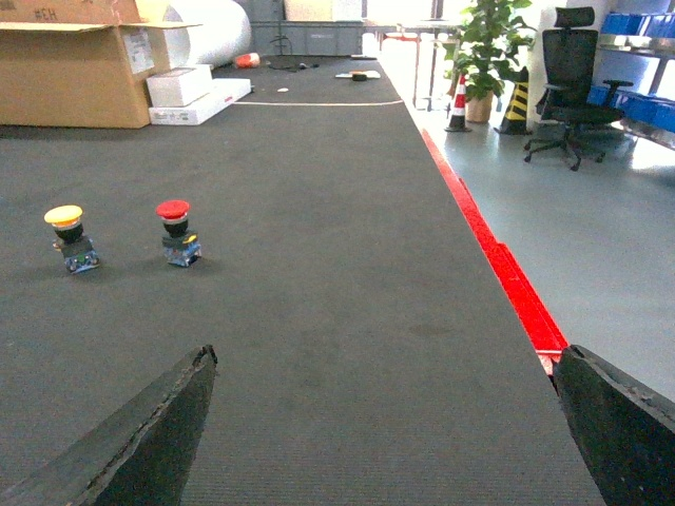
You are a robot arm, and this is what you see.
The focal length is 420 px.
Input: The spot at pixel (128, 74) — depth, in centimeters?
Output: approximately 106.8 cm
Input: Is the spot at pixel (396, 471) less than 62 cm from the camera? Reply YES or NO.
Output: YES
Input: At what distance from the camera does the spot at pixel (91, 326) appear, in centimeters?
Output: approximately 43.7 cm
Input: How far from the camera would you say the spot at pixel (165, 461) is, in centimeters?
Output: approximately 7.8 cm
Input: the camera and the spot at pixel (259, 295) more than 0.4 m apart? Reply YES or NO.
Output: YES
